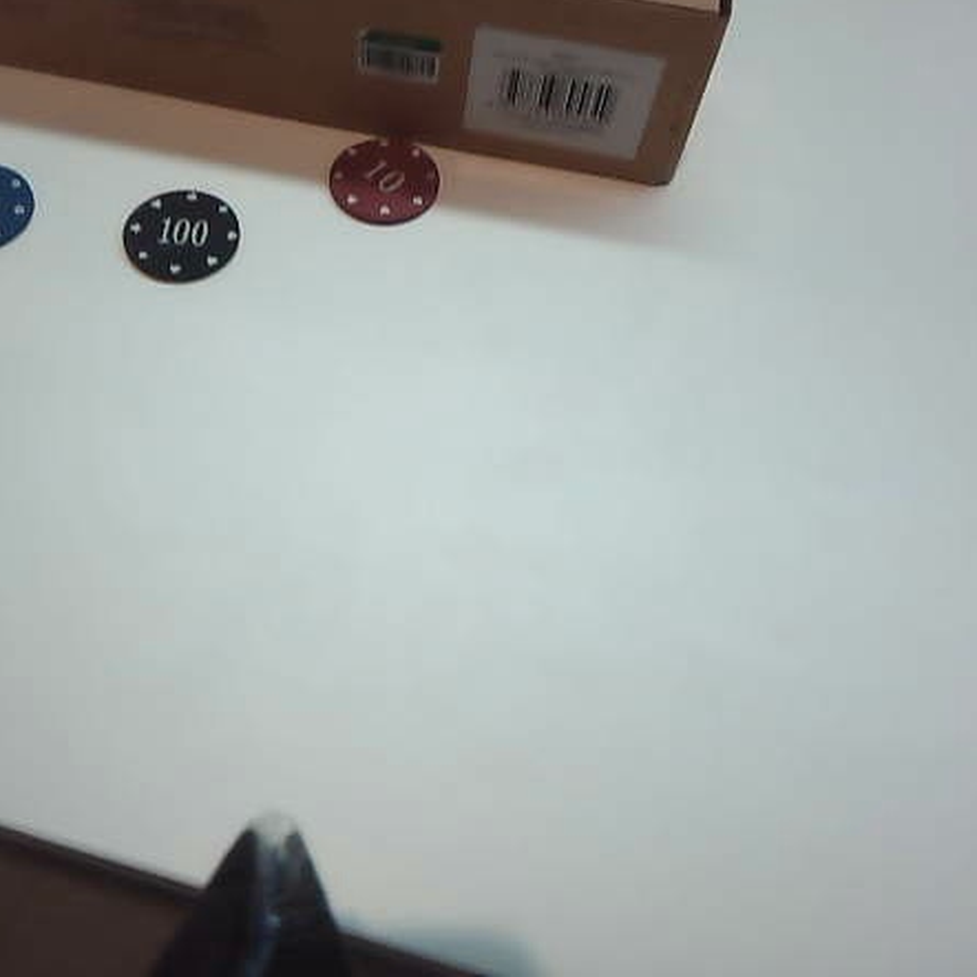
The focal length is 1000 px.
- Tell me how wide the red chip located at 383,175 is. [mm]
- 38 mm
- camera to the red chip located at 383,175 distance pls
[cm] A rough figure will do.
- 35 cm
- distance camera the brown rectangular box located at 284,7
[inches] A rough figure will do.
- 13 in
